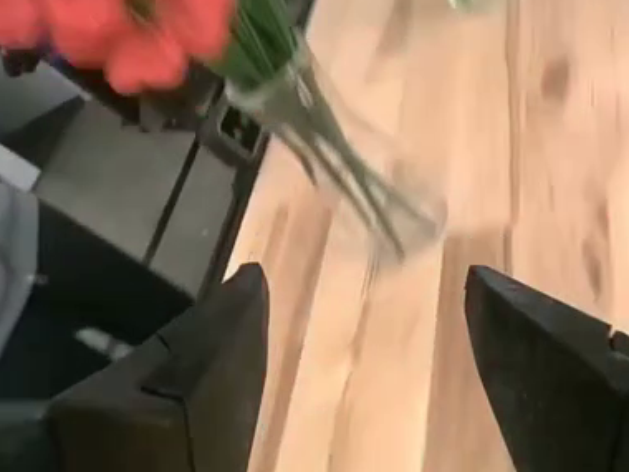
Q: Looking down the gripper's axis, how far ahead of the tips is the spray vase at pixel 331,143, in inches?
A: 6.8 inches
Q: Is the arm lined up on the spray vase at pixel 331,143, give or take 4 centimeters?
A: Yep
